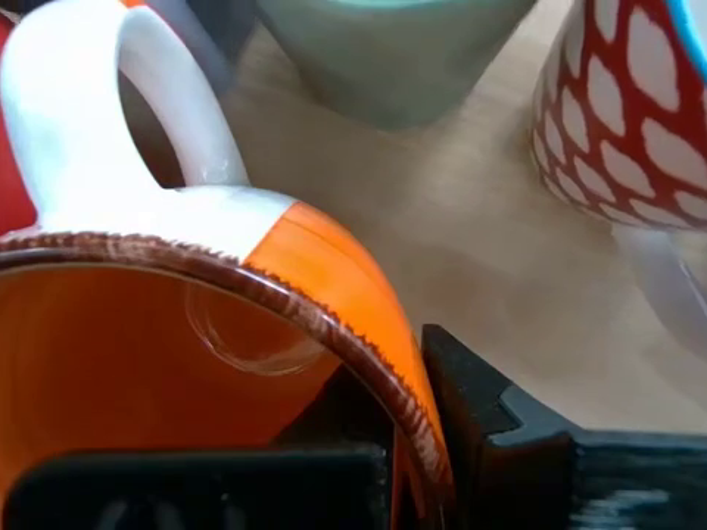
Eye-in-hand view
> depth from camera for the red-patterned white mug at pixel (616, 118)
~93 mm
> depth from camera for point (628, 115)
~89 mm
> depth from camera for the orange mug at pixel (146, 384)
~123 mm
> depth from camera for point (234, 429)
~125 mm
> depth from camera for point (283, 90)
~182 mm
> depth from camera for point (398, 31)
~91 mm
